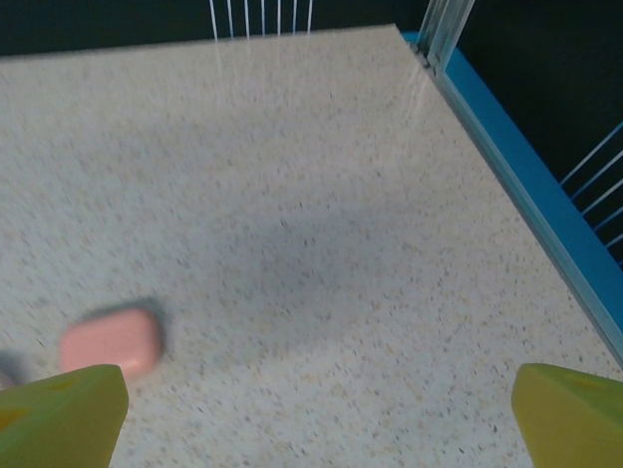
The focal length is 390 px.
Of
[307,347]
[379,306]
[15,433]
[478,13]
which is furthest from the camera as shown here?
[478,13]

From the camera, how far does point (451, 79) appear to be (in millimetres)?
476

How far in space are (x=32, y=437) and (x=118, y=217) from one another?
0.276 metres

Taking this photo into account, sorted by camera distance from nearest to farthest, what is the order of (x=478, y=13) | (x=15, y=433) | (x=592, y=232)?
(x=15, y=433) → (x=592, y=232) → (x=478, y=13)

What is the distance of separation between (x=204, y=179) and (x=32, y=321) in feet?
0.542

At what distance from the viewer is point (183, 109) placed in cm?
38.5

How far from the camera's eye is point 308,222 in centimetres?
32.8

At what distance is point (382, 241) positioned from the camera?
1.062 ft

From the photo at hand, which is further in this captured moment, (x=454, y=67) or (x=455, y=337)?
(x=454, y=67)

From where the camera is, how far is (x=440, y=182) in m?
0.364

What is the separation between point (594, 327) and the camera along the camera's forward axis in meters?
0.300

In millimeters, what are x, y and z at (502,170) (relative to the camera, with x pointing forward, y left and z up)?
(390, -192, 64)

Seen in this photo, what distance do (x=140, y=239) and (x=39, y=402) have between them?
0.248 metres

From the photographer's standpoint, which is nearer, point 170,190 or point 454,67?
point 170,190

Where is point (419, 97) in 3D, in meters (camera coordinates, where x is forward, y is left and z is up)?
(0.427, -0.118, 0.149)

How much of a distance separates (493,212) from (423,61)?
0.788 feet

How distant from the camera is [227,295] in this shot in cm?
28.7

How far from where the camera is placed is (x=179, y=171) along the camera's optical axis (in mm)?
344

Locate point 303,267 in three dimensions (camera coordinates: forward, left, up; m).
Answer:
(0.305, 0.006, -0.027)

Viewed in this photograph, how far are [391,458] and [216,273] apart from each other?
0.568 feet

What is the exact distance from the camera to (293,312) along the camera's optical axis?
0.284 m

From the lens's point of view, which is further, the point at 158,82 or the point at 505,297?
the point at 158,82

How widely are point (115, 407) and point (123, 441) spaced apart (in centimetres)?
17.9
